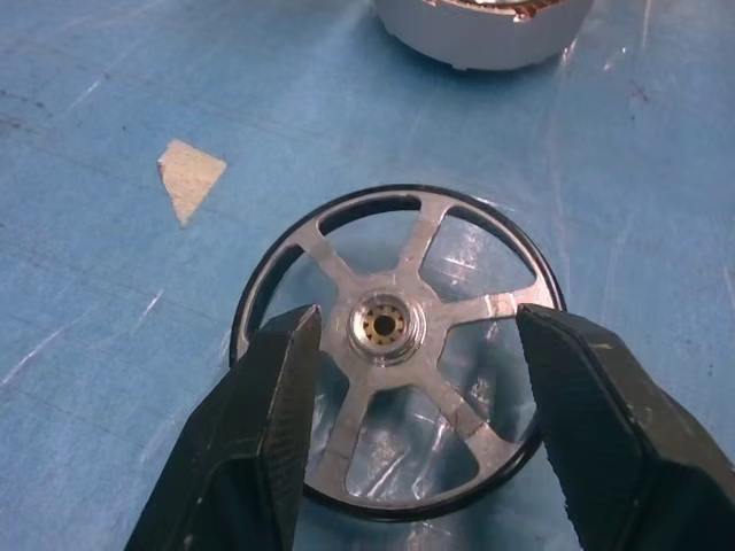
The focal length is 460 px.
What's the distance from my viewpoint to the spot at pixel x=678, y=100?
7.3in.

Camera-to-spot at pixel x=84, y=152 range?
6.4in.

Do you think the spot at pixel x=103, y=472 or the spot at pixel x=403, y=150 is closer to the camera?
The spot at pixel x=103, y=472.

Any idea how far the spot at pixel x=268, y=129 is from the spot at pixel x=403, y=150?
2.0in.

